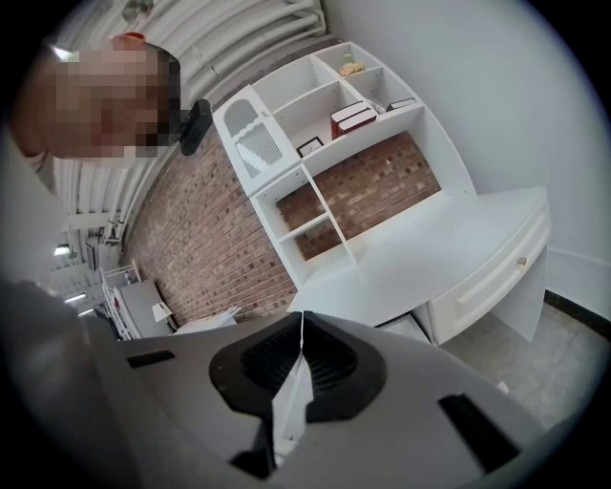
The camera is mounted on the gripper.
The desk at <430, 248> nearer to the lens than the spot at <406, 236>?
yes
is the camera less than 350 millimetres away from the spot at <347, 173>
no
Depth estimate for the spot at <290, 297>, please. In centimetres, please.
100.4 centimetres
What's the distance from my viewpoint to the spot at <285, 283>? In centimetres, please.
99.7 centimetres
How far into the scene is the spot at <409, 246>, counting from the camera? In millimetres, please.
456 millimetres
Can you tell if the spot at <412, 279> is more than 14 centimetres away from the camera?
yes
